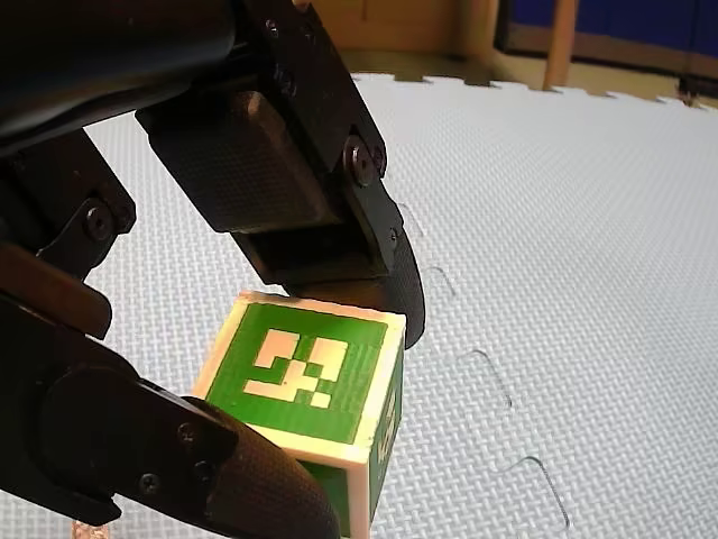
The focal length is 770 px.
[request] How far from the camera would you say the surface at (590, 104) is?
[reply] roughly 21.5 inches
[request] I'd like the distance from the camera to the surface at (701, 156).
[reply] roughly 19.2 inches
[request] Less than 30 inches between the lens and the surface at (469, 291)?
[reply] yes
